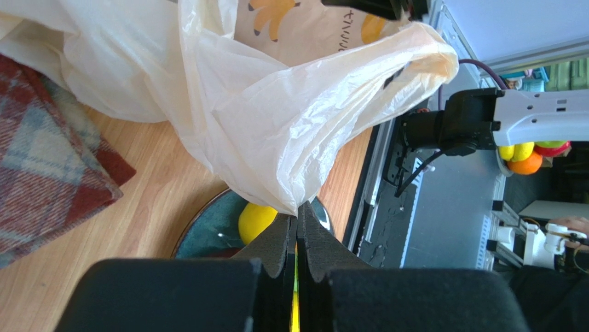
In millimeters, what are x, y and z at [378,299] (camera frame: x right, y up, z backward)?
(8, -14, -31)

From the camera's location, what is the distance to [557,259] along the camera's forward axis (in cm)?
89.0

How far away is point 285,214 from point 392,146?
408 mm

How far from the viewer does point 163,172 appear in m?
0.273

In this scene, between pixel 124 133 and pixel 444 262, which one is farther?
pixel 444 262

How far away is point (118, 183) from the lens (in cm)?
22.6

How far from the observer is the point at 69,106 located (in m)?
0.211

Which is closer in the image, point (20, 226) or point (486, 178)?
point (20, 226)

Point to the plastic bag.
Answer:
(276, 131)

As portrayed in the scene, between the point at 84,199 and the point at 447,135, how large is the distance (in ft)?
1.414

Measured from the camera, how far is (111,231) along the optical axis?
0.247 meters

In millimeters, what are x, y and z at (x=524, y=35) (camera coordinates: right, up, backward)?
(484, 285, -632)

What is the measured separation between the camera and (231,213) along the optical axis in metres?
0.298

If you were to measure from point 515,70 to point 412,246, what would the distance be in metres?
0.505

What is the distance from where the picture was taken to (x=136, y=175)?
0.259 meters

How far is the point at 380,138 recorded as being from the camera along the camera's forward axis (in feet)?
1.612

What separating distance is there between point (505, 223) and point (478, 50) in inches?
19.39

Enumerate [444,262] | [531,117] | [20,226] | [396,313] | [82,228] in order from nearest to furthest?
[396,313] < [20,226] < [82,228] < [531,117] < [444,262]
